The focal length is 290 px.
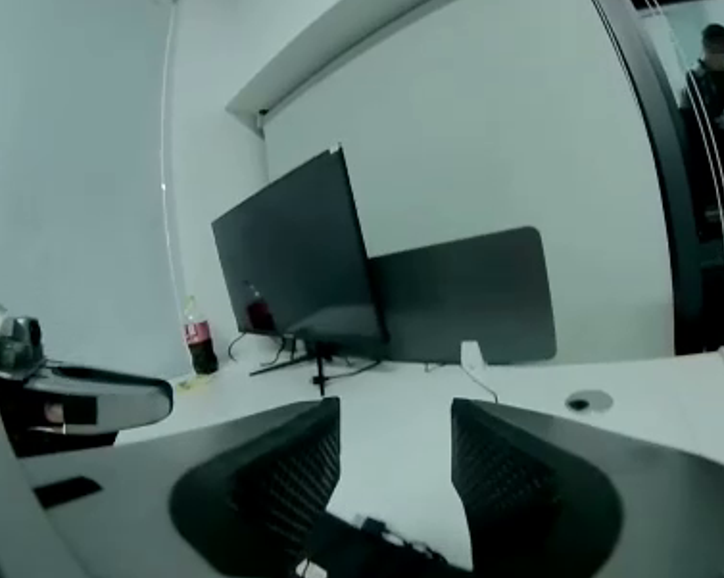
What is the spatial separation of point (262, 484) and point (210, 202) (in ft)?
4.058

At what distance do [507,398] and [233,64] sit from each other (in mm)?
1578

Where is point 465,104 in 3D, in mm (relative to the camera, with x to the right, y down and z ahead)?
(261, -476, 634)

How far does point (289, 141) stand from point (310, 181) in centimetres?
70.5

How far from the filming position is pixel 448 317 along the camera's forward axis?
21.89 inches

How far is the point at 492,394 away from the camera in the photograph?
43.5 cm

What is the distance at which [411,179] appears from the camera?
77.6cm

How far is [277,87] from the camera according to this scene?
1.035 metres

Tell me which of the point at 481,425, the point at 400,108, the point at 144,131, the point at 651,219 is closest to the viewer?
the point at 481,425

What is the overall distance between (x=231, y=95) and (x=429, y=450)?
1.437 m

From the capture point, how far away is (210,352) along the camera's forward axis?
35.95 inches

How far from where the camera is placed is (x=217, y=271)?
3.587ft

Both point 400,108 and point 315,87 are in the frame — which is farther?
point 315,87

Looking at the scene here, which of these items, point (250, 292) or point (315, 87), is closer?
point (250, 292)

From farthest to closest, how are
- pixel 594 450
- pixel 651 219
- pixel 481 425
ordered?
pixel 651 219 > pixel 481 425 > pixel 594 450

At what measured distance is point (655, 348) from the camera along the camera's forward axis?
460 mm

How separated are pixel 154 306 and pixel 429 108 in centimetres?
111.1

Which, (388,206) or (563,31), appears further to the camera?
(388,206)

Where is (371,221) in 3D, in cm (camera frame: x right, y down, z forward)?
(2.8, -21.0, 89.2)

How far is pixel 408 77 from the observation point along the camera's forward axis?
71.8cm

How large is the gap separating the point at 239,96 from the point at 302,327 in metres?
1.053

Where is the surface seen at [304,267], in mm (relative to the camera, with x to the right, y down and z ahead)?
(-124, -44, 621)

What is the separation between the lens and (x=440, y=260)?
539 mm
